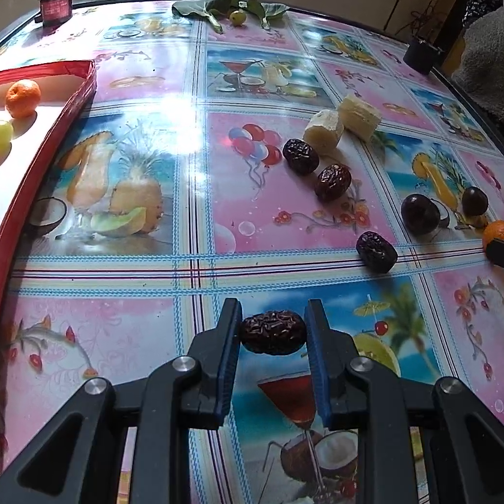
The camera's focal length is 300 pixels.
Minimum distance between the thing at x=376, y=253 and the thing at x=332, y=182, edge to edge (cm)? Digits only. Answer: 3.2
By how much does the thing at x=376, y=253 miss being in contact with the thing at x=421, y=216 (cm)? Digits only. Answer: 4.1
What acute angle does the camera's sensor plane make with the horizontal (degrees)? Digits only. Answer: 31
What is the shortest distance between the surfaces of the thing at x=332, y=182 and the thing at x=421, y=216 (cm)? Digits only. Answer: 4.2
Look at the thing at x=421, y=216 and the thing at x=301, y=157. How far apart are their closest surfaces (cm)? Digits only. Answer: 6.6
